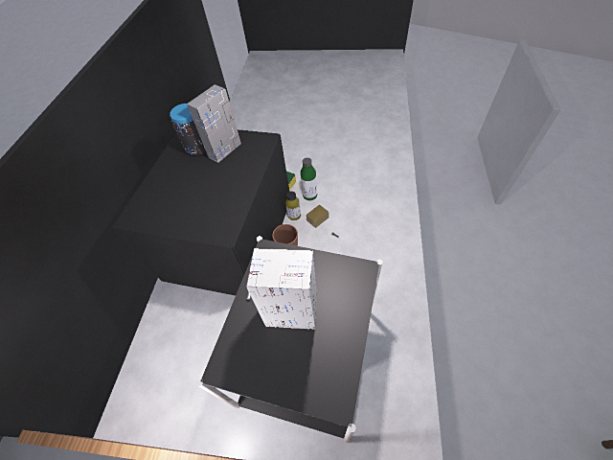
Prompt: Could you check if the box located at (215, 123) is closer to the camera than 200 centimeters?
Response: Yep

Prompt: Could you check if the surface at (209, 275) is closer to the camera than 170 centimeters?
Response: Yep

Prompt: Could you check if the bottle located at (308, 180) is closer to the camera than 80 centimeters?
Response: Nope

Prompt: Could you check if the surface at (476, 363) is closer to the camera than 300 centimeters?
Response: Yep

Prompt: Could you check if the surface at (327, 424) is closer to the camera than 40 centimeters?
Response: Nope

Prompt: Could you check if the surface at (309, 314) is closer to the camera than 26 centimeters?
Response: Nope

